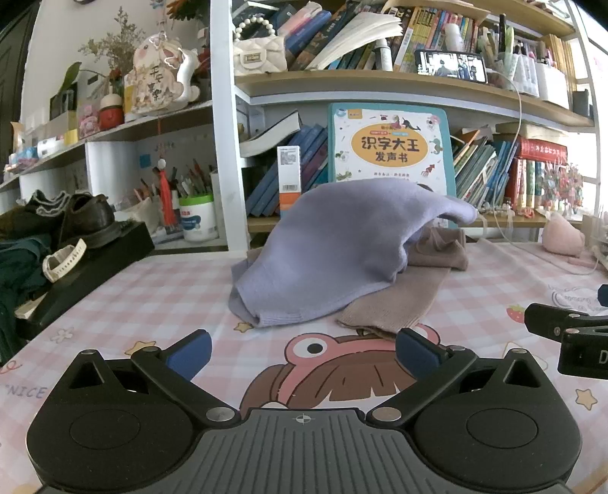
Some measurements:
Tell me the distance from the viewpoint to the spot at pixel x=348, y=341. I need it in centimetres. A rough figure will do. Maybe 25 centimetres.
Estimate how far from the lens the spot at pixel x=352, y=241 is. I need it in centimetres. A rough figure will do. Roughly 35 centimetres.
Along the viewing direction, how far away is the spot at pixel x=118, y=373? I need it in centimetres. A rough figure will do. Somewhere near 7 centimetres.
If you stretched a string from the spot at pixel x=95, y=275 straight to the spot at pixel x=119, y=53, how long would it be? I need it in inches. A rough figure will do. They're about 24 inches apart.
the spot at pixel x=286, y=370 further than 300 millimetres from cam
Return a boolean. False
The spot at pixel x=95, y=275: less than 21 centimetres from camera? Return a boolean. False
